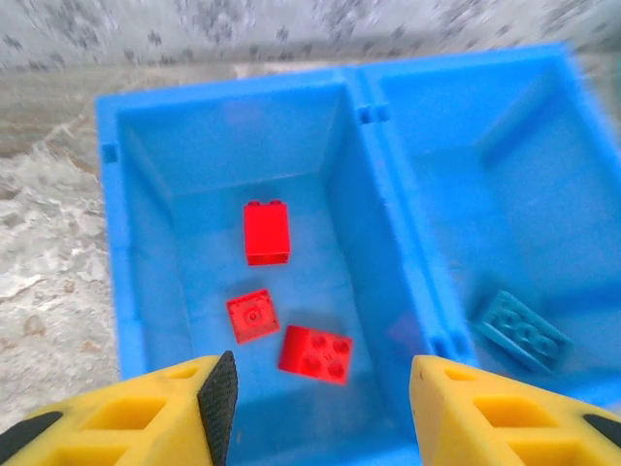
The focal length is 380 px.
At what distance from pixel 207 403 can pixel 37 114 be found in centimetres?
35.5

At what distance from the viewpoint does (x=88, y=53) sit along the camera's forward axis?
0.344m

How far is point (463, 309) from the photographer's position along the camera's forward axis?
30.5 cm

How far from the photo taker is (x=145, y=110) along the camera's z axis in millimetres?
207

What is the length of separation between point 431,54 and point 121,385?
0.439 meters

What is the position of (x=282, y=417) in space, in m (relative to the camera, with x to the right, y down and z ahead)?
(-0.023, 0.129, 0.266)

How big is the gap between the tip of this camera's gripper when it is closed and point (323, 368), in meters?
0.178

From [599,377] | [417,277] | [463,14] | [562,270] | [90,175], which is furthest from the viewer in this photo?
[463,14]

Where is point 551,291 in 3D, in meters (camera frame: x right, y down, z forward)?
(0.188, 0.046, 0.300)

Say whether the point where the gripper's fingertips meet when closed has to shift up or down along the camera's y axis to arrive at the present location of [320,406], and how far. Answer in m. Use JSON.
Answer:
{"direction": "down", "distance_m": 0.088}

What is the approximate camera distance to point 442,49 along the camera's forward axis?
0.407 metres

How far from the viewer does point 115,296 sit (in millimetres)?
175

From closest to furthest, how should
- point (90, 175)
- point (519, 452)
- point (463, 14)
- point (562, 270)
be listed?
point (519, 452)
point (562, 270)
point (90, 175)
point (463, 14)

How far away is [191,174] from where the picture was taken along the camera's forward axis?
0.277m

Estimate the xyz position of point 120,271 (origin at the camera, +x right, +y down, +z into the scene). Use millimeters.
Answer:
(-92, 18, 179)

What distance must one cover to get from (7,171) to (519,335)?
41.9 cm

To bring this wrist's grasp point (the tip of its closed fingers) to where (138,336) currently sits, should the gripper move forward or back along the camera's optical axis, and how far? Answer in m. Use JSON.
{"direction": "forward", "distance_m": 0.078}

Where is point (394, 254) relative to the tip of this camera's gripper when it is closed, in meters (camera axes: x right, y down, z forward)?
(0.041, -0.024, 0.113)

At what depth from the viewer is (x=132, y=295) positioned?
0.176 m

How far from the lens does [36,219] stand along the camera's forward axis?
29.2 cm

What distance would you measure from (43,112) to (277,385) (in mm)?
300

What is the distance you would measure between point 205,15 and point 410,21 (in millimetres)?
193

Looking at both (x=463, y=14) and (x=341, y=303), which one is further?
(x=463, y=14)

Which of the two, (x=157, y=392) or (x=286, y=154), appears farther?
(x=286, y=154)

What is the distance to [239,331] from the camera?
27.1 cm

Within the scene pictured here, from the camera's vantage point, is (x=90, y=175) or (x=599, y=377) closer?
(x=599, y=377)

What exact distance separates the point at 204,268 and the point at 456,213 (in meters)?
0.217
